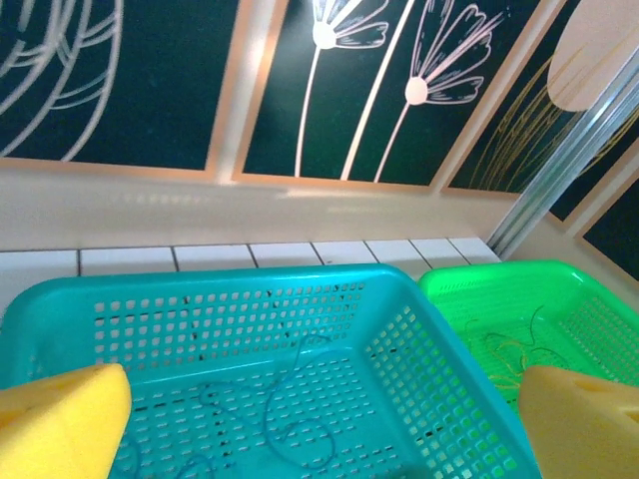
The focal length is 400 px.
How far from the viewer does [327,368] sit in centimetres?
42.5

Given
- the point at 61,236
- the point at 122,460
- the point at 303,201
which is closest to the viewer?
the point at 122,460

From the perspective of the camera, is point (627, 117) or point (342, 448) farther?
point (627, 117)

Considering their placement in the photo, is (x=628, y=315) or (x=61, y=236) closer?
(x=61, y=236)

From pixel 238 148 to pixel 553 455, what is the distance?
0.405 metres

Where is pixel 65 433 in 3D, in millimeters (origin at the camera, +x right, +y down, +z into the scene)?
(-47, 35, 72)

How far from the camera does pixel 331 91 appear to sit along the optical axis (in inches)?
17.04

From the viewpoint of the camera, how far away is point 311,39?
0.385m

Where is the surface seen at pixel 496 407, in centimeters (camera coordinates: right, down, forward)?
(15.0, 13.9, 32.9)

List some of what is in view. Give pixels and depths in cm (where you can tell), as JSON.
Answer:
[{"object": "yellowish cable", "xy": [509, 349]}, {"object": "green basket", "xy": [469, 284], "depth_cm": 49.9}, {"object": "teal basket", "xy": [200, 289], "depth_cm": 32.5}]

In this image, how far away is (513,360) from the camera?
53.5 cm

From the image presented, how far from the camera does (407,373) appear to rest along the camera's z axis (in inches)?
15.71

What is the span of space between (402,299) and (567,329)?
37.0 centimetres

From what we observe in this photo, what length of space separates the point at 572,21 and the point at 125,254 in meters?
0.630

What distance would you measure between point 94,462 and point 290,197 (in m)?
0.444

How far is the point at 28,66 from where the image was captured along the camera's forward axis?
12.07 inches

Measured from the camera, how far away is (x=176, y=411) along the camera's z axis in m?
0.339

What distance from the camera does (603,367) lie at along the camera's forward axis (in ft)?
1.871
